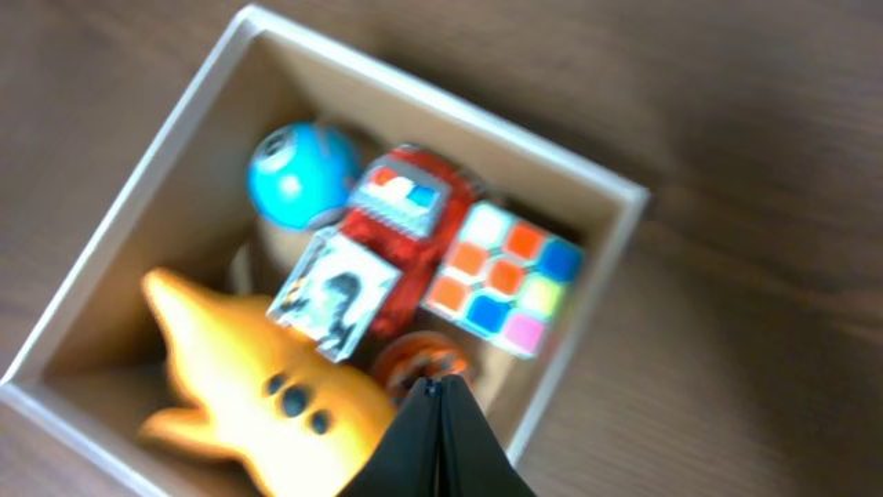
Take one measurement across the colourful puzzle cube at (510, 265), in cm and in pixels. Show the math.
Actual size ≈ 5.7 cm
Edges: (476, 335), (532, 224)
Size in pixels = √((532 - 476)² + (335 - 224)²) = 124 px
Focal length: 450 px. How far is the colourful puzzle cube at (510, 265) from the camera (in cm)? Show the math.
Depth = focal length · actual size / size in pixels = 450 · 5.7 / 124 = 20.7 cm
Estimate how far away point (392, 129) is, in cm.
22.8
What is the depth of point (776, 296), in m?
0.253
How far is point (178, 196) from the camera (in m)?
0.204
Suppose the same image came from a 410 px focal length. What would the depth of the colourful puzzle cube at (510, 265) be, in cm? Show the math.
Depth = focal length · actual size / size in pixels = 410 · 5.7 / 124 = 18.8 cm
